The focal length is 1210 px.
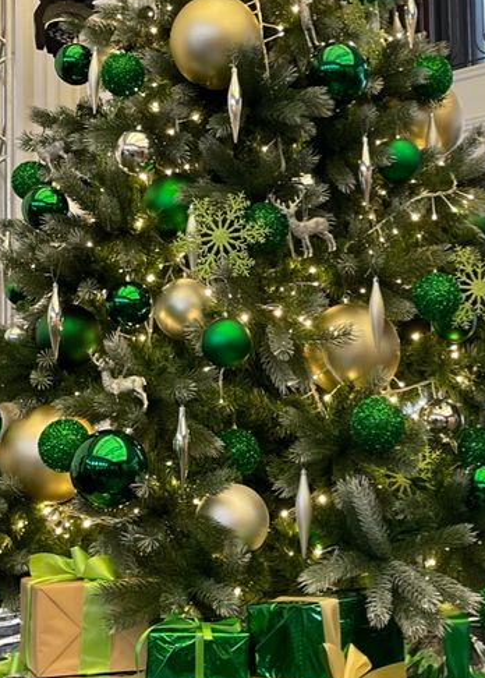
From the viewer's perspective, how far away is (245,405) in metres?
2.13

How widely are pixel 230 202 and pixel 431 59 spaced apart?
1.91ft

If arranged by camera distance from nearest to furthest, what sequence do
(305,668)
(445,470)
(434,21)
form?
(305,668) → (445,470) → (434,21)

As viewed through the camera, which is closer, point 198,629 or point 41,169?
point 198,629

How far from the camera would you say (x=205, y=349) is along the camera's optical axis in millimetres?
2011

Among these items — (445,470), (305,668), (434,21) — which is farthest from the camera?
(434,21)

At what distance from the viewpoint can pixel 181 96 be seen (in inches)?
90.6

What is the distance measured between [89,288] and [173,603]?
0.72m

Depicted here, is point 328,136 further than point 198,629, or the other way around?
point 328,136

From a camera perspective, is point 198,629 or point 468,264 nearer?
point 198,629

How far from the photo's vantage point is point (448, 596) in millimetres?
1853

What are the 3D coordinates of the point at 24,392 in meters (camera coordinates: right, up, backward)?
(-0.43, -0.10, -2.42)

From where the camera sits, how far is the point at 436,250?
7.30ft

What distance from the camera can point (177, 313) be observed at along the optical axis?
6.97 feet

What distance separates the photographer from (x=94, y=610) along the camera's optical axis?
6.31ft

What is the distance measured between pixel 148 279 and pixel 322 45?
566 mm

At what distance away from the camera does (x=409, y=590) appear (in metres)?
1.84

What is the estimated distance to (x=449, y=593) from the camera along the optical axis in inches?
72.8

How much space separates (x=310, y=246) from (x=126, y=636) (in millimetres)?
773

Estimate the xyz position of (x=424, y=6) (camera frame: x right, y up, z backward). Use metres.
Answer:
(1.22, 2.24, -7.95)

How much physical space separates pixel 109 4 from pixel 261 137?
0.58 metres

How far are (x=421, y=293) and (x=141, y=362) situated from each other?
1.66 ft

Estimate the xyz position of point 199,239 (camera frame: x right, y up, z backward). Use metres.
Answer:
(-0.07, 0.18, -2.13)
